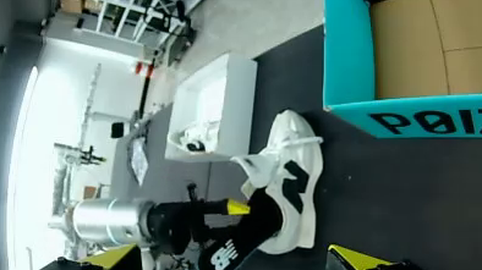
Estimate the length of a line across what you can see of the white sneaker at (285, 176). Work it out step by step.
Real size ≈ 24.5 cm
Endpoints: (271, 130), (307, 247)
Size in pixels = √((307 - 271)² + (247 - 130)²) = 122 px
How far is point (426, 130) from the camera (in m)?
0.284
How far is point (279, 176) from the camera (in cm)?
46.2
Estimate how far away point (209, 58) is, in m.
2.931
